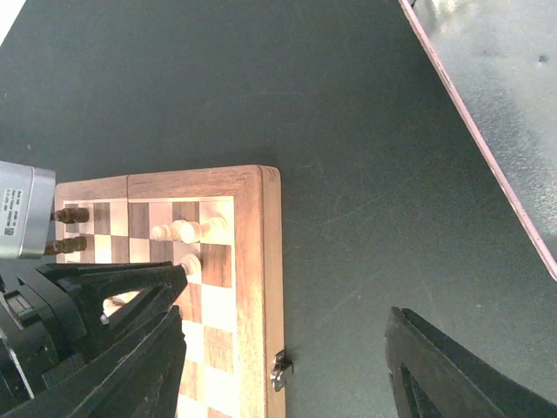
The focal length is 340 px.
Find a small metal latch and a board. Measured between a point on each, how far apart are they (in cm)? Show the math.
Small metal latch: pixel (283, 367), depth ~ 23.3 cm
Board: pixel (231, 302), depth ~ 23.6 cm
Gap across the image ~ 5.7 cm
Depth gap = 23.6 - 23.3 = 0.3 cm
Straight-line distance = sqrt(gap across the image**2 + depth gap**2) = sqrt(5.7**2 + 0.3**2) = 5.7 cm
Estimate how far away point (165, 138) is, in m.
0.306
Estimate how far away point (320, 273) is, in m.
0.225
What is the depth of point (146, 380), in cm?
7.1
